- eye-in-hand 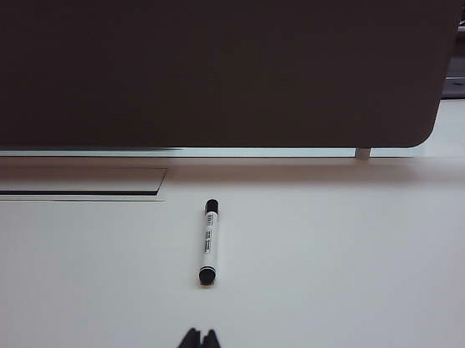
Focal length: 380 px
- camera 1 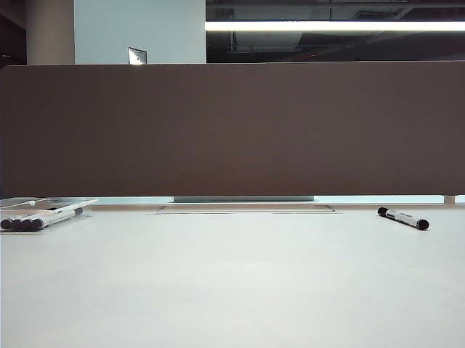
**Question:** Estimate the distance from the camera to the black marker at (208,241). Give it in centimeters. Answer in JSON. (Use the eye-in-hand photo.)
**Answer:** {"value_cm": 39.4}

